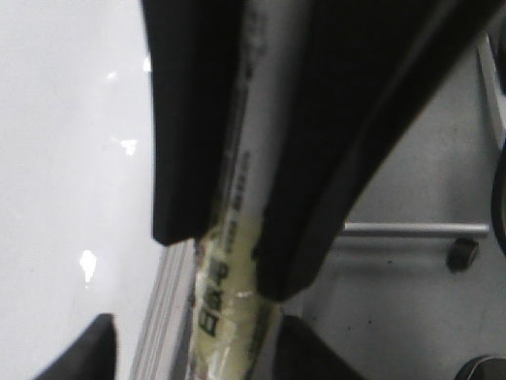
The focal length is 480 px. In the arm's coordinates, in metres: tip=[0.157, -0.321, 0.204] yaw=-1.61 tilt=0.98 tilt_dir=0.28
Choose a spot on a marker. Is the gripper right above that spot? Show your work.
Marker: pixel (220, 331)
Going straight down, the gripper lands at: (194, 349)
Offset right in the picture ≈ 0.011 m
Offset up in the picture ≈ -0.001 m
Picture right, in the arm's axes = (cos(yaw), sin(yaw)) = (cos(-1.61), sin(-1.61)) = (-0.039, -0.999)
Picture up, in the arm's axes = (-sin(yaw), cos(yaw)) = (0.999, -0.039)
Move = offset right * picture right + offset up * picture up = 0.011 * (-0.039, -0.999) + (-0.001) * (0.999, -0.039) = (-0.001, -0.011) m
Target = tip + move = (0.157, -0.321) + (-0.001, -0.011) = (0.156, -0.332) m
Length of the move = sqrt((-0.001)^2 + (-0.011)^2) = 0.011 m
Lined up (within 0.02 m)? 0.011 < 0.02, so yes
